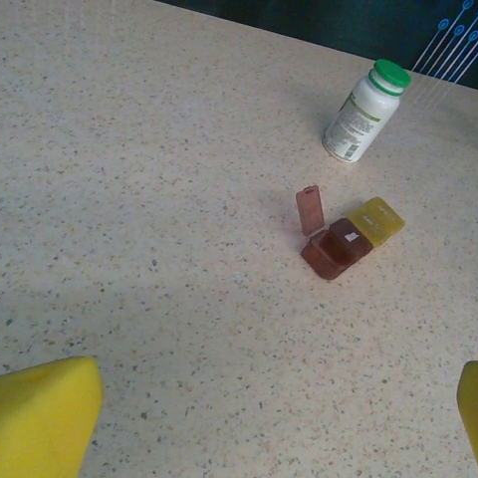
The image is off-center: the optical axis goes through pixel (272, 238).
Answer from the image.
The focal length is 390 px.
Suppose the camera sits at the origin with axes x right, y down, z forward. Where, in inches, is the strip?
[2.8, 0.0, 13.5]

